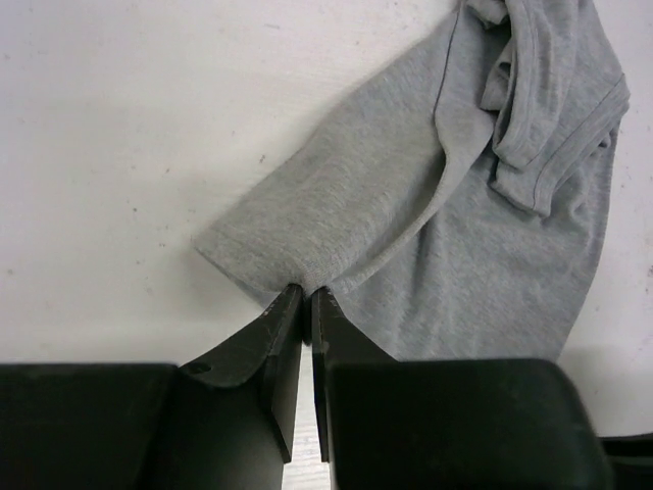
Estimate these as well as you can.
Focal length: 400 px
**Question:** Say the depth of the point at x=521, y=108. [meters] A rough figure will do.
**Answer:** Roughly 0.27 meters.

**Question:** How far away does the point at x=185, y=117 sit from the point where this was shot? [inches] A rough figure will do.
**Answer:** That's 9 inches.

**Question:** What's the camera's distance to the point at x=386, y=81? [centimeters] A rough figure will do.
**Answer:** Maybe 27 centimeters.

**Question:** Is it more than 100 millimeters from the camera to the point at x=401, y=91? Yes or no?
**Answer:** yes

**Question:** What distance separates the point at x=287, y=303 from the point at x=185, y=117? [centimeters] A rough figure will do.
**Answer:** Just about 16 centimeters.

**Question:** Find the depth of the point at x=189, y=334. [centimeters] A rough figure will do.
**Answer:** Close to 22 centimeters.

